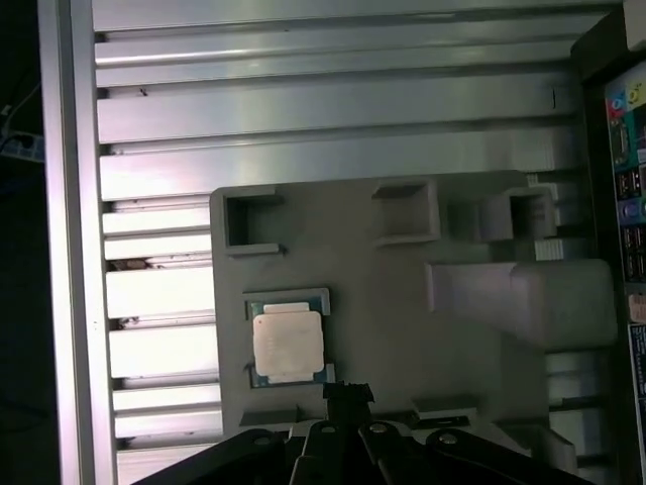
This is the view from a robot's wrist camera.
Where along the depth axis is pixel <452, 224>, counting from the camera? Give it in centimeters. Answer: Looks like 26.9 cm.
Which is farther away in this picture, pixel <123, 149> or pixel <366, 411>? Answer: The farther one is pixel <123, 149>.
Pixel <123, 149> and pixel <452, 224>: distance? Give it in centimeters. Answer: roughly 23.1 cm
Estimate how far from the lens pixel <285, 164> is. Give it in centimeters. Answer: It's 27.3 cm away.
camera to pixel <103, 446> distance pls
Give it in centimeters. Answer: Close to 26.3 cm.
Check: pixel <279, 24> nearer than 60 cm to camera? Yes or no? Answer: yes
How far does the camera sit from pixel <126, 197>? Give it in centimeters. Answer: That's 27.0 cm.
